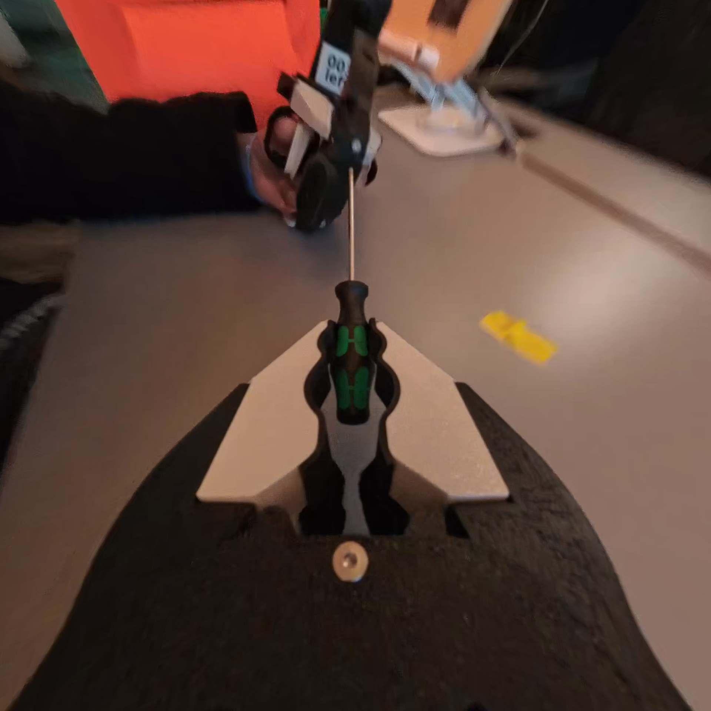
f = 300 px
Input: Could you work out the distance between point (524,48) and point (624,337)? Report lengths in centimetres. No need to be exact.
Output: approx 117 cm
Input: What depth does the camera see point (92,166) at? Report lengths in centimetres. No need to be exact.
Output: Around 30 cm.
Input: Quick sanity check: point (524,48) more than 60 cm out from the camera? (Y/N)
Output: Y
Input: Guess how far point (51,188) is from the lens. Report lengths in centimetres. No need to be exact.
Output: Roughly 30 cm from the viewpoint.
